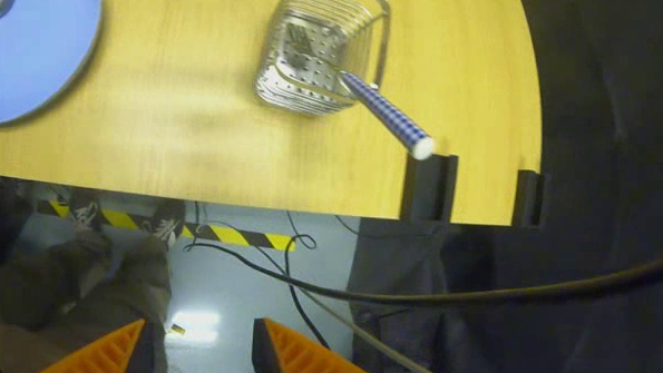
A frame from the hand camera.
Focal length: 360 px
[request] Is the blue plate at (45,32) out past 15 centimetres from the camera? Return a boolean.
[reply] true
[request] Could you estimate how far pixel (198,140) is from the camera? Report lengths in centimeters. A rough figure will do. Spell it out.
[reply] thirty centimetres
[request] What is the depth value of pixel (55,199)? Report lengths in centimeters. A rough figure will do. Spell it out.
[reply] eighty-four centimetres
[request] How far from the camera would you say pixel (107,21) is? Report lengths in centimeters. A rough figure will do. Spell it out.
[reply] twenty-six centimetres
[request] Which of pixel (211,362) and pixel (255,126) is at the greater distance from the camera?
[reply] pixel (211,362)
